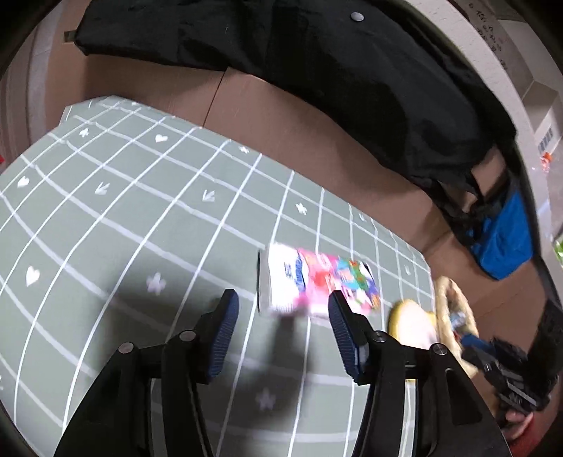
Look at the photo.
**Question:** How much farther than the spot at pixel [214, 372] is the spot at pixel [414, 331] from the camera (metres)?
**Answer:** About 0.136 m

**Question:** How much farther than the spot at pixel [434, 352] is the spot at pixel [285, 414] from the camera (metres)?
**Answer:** About 0.048 m

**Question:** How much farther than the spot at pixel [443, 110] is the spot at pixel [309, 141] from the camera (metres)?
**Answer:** About 0.096 m

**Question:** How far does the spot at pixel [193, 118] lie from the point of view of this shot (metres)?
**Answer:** About 0.249 m

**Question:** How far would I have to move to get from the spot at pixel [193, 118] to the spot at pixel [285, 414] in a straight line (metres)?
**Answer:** About 0.339 m

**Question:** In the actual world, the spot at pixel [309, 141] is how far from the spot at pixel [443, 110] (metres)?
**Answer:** About 0.179 m

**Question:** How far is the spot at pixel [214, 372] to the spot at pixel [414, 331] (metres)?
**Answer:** About 0.232 m

